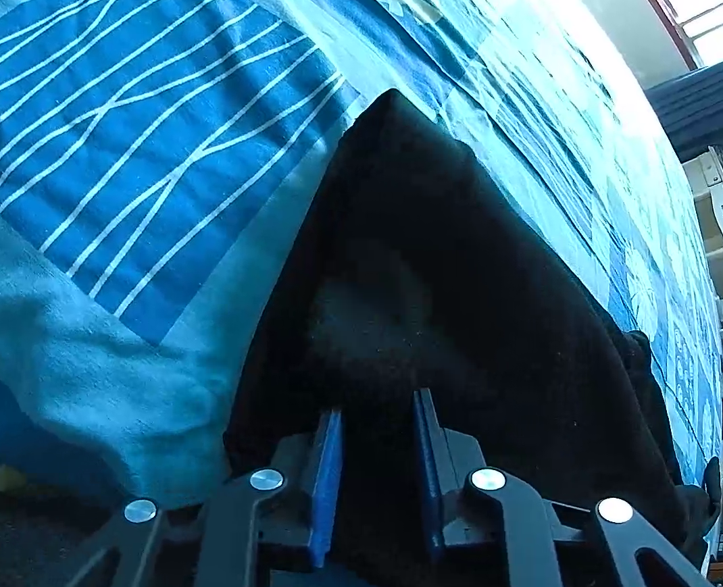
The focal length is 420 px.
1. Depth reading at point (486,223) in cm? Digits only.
16.8
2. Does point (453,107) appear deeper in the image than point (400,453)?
yes
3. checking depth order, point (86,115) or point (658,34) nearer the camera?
point (86,115)
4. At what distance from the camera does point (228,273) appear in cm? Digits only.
13.4
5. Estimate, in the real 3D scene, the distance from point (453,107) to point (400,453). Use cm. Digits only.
21.7
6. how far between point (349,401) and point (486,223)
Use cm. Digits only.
9.4
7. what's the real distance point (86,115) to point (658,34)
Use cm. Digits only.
343.1
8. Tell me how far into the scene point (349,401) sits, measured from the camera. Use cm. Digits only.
12.4
